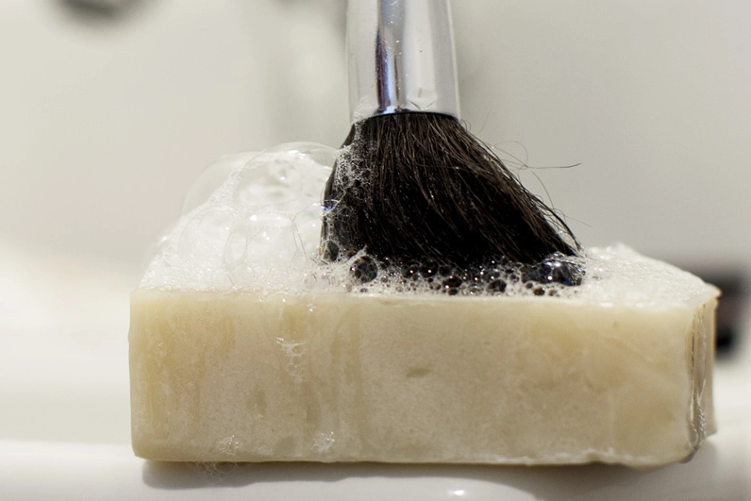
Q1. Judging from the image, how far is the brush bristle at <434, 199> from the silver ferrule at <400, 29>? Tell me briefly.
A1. Roughly 2.6 centimeters in a straight line.

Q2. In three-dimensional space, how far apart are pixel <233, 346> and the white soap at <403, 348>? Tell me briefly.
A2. Straight line: 2.1 centimeters.

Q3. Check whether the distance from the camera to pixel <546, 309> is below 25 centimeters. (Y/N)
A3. Y.

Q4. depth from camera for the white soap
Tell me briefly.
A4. The white soap sits about 15.0 centimeters away.

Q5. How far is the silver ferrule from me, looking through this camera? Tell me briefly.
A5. It's about 17.0 centimeters away.

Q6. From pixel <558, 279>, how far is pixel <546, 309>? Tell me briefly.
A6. About 0.8 centimeters.

